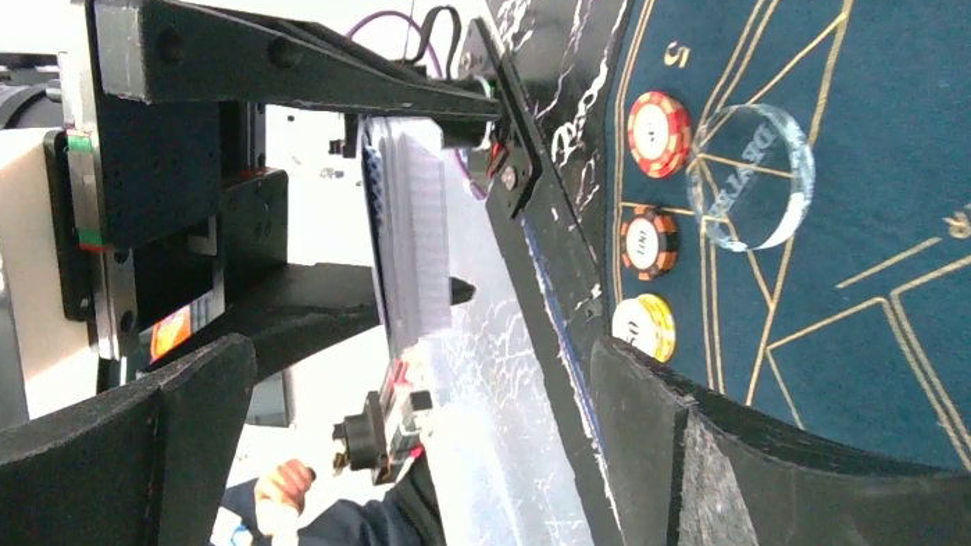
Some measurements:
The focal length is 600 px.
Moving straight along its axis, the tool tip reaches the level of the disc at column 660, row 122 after 17.1 cm.
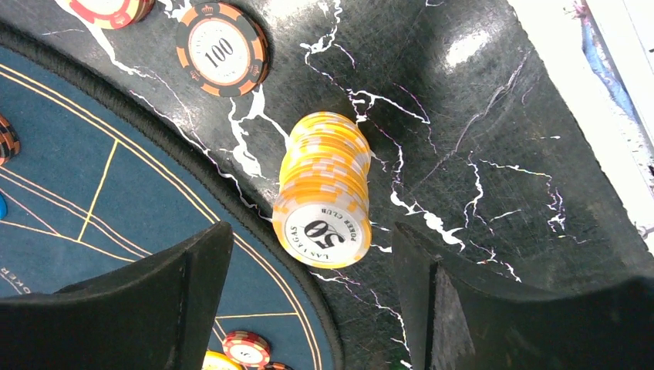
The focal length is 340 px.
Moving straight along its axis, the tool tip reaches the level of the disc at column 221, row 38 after 5.8 cm.
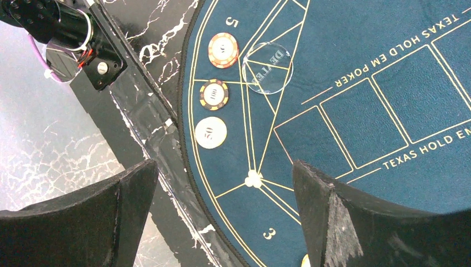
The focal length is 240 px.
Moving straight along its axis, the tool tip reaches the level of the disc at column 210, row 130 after 12.9 cm.
